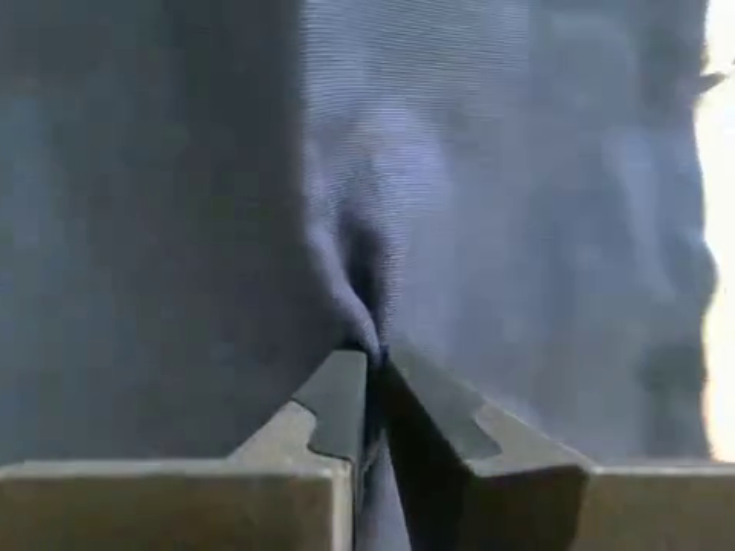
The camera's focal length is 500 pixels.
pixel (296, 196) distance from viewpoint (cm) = 11.7
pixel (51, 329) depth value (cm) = 12.2
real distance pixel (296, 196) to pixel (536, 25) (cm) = 8.0
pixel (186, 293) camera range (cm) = 12.3
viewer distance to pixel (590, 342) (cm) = 13.9
